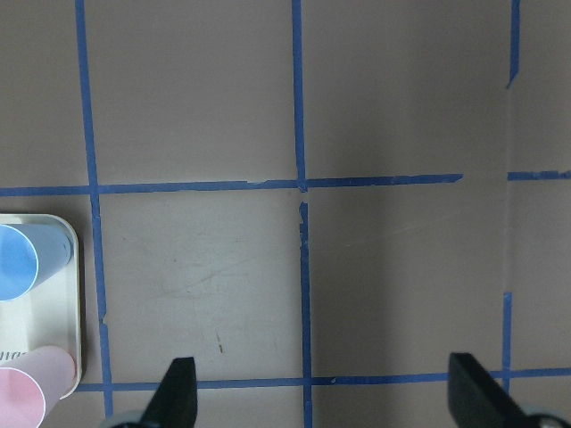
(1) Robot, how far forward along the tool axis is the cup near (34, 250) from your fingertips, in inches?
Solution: 9.3in
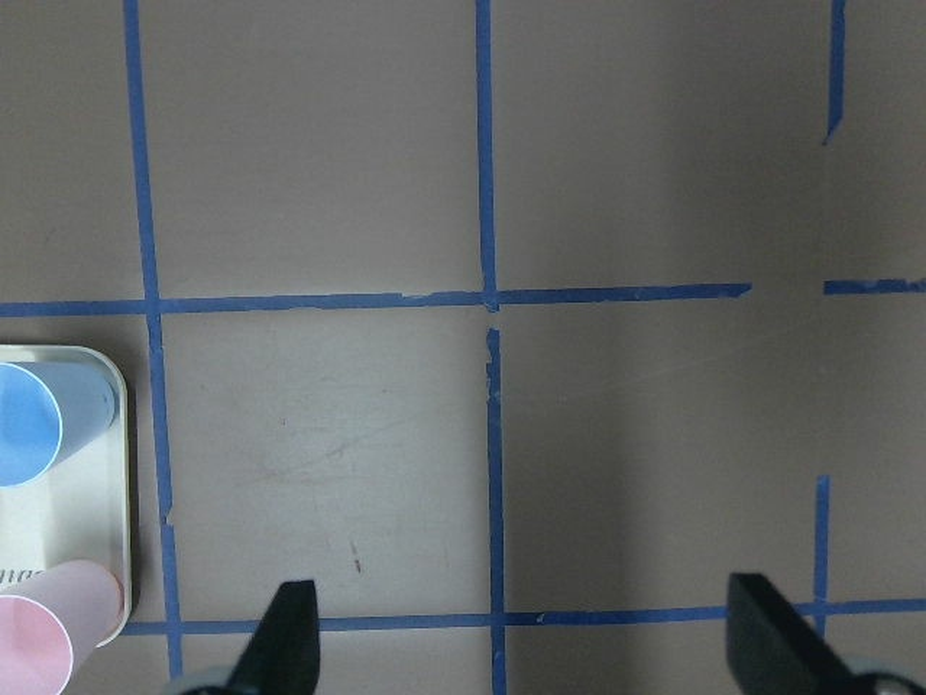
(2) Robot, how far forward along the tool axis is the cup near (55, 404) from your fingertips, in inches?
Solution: 9.3in
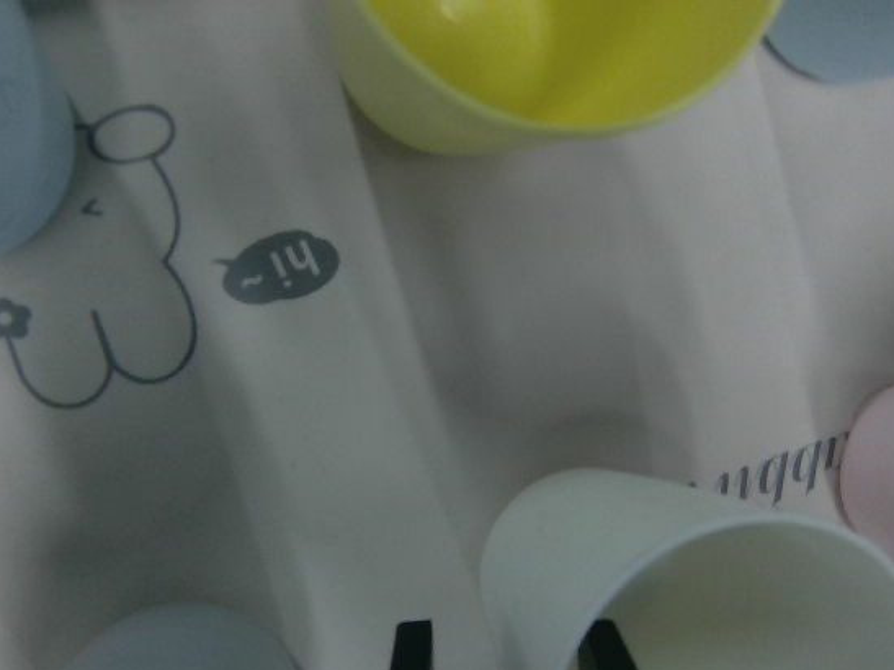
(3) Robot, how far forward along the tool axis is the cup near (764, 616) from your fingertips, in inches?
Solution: 0.5in
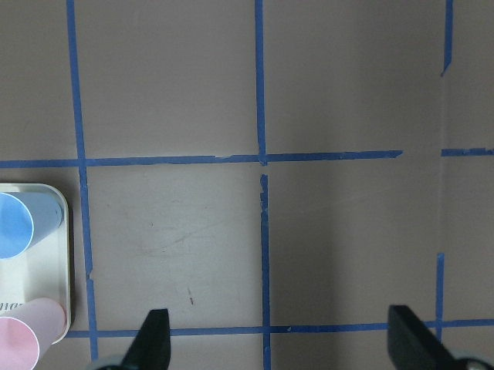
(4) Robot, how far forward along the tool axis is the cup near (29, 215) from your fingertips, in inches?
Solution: 9.3in
